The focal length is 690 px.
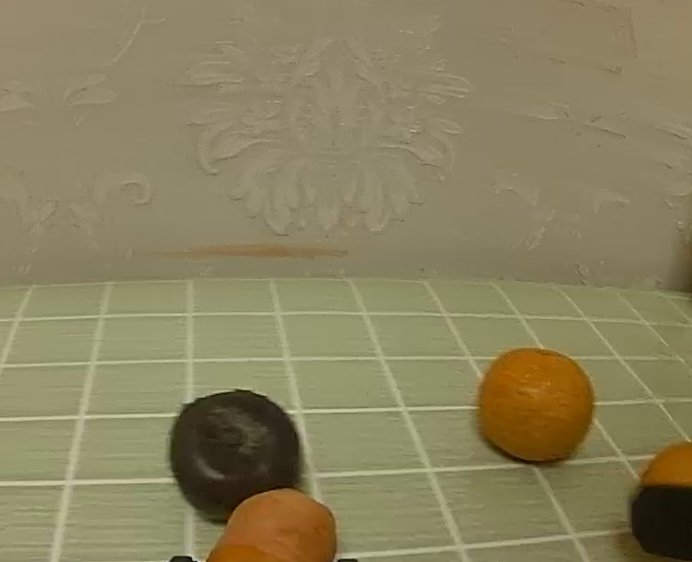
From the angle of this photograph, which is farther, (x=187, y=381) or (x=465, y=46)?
(x=465, y=46)

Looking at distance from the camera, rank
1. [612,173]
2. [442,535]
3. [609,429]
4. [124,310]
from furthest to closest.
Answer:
[612,173] → [124,310] → [609,429] → [442,535]

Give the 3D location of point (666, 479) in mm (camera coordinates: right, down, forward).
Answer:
(99, 55, 187)

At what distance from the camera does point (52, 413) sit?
0.224 meters

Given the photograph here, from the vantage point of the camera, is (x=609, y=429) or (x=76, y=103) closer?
(x=609, y=429)

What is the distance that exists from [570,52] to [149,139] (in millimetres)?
223

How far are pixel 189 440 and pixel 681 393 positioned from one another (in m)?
0.219

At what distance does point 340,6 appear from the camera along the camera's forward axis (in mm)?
318

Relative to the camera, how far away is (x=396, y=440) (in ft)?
0.758

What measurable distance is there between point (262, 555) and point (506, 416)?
107 millimetres

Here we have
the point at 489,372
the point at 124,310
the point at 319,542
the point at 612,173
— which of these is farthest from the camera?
the point at 612,173

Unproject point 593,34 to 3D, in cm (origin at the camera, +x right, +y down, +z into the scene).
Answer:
(13.5, -13.8, 34.5)

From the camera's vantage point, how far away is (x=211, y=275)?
0.359 meters

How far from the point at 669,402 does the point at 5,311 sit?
0.298 meters

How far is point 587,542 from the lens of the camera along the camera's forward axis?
19.3cm

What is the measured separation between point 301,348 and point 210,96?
0.134 meters

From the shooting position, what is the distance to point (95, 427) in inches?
8.64

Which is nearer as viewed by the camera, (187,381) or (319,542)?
(319,542)

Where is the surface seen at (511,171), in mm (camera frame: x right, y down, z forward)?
(91, -62, 370)

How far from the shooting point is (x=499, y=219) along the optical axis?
38.0cm

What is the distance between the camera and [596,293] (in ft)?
1.208

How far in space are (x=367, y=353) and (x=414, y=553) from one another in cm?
11.0

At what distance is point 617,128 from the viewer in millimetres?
369
